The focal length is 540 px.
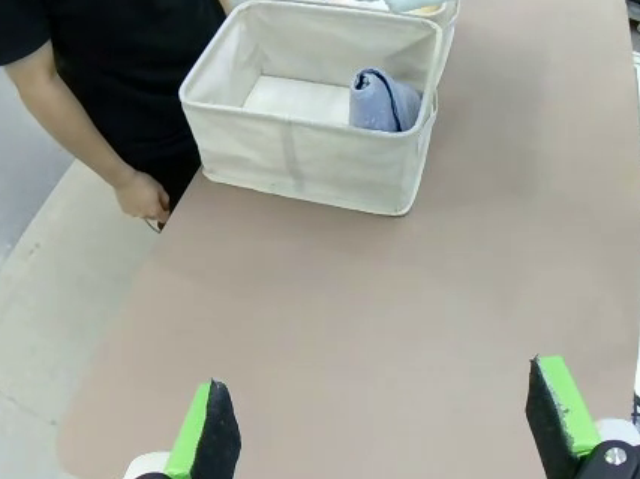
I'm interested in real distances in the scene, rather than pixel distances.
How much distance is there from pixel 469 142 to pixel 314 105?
0.227 meters

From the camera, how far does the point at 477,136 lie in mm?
721

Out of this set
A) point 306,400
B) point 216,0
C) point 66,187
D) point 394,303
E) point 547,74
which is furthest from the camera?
point 66,187

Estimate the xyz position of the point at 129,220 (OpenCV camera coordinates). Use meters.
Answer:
(-0.640, -0.061, 1.756)

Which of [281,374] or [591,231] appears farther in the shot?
[591,231]

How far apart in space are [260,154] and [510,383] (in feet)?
1.262

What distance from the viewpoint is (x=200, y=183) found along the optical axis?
70.6cm

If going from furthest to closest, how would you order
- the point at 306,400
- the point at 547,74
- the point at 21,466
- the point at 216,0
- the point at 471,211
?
1. the point at 21,466
2. the point at 216,0
3. the point at 547,74
4. the point at 471,211
5. the point at 306,400

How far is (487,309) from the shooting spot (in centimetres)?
59.0

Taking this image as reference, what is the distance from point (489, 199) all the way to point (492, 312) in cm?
15.5

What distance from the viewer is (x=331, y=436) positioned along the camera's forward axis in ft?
1.734

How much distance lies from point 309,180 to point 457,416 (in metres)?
0.320

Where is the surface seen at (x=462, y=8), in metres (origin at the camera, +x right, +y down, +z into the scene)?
(0.252, -0.409, 0.881)

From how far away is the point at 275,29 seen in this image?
0.728 m

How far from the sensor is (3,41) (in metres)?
0.595

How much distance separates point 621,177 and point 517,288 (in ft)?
0.816

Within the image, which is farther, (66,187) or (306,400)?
(66,187)

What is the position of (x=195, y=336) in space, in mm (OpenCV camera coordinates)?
(-139, 109, 593)

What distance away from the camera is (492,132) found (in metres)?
0.726

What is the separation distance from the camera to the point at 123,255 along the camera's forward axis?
5.509 feet

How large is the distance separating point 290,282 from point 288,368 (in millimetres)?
104

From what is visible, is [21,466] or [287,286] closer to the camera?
[287,286]

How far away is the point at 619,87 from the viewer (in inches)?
30.24
